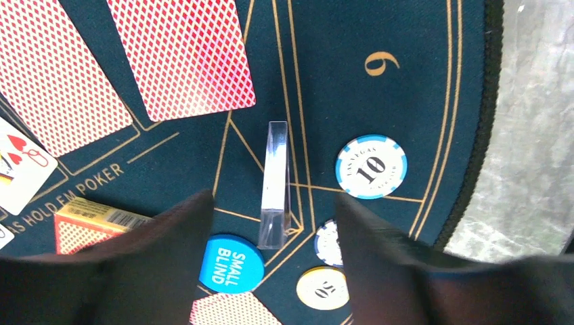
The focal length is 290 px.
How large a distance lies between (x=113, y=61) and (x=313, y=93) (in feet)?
0.35

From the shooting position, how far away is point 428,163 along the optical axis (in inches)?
6.56

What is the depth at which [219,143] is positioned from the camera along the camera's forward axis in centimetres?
17.0

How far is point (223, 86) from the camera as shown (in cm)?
15.6

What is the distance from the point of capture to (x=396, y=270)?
0.07m

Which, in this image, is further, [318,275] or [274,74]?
[318,275]

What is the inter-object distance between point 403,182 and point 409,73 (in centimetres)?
6.3

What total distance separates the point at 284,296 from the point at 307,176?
10.3 centimetres

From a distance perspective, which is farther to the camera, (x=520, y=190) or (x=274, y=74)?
(x=520, y=190)

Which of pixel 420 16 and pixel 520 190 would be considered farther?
pixel 520 190

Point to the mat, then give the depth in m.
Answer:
(406,88), 0.150 m

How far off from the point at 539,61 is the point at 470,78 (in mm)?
36

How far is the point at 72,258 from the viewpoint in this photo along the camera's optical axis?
0.07 metres

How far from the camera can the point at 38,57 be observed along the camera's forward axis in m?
0.16

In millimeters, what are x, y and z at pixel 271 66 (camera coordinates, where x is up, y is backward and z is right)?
(51, -150, -8)

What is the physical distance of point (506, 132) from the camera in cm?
16.1

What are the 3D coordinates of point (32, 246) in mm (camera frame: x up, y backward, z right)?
(-61, -214, -188)

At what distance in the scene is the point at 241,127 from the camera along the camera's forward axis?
165 millimetres
